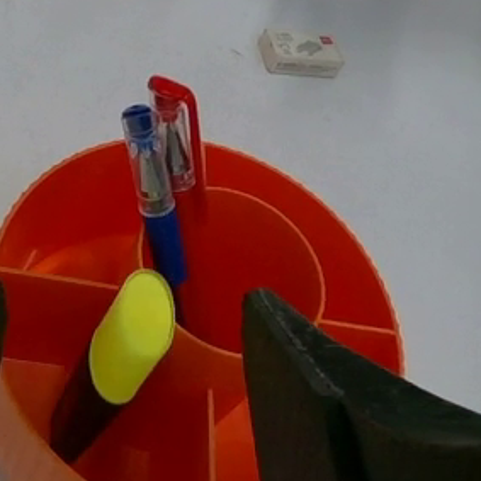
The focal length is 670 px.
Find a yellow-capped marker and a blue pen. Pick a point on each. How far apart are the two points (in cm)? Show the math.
Yellow-capped marker: at (133, 337), depth ≈ 17.7 cm
Blue pen: at (140, 121), depth ≈ 18.1 cm
Offset across the image ≈ 5.8 cm
Depth offset = 18.1 − 17.7 = 0.4 cm
Distance = √(offset across the image² + depth offset²) = √(5.8² + 0.4²) = 5.8 cm
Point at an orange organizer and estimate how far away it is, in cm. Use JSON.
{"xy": [186, 456], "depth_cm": 21.5}
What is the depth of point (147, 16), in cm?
46.1
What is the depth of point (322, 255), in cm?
27.0
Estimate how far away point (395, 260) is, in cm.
39.3
